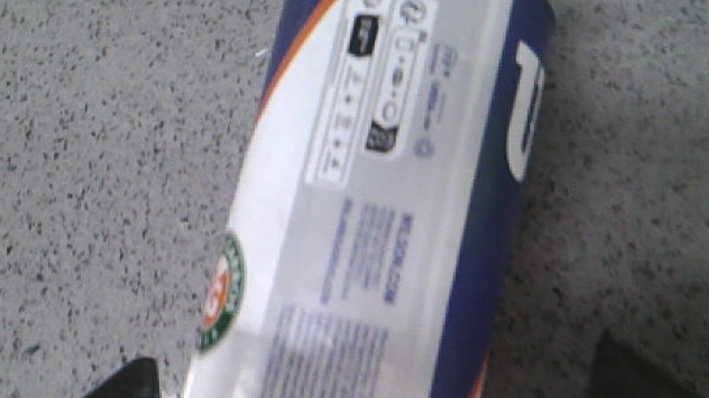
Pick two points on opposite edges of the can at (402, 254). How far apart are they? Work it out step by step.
True size ≈ 6.8 cm
Endpoints: (229, 221), (502, 274)
Apparent size = √((502 − 229)² + (274 − 221)²) = 278 px
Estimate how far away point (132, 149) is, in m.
0.233
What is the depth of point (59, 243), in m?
0.231
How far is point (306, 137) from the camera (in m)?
0.148
